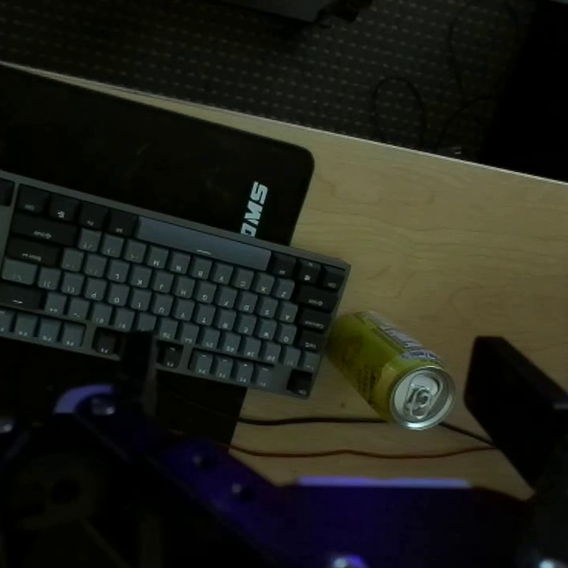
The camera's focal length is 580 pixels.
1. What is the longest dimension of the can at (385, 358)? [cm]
12.6 centimetres.
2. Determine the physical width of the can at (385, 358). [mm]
64 millimetres.
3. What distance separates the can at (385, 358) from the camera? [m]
0.464 metres.
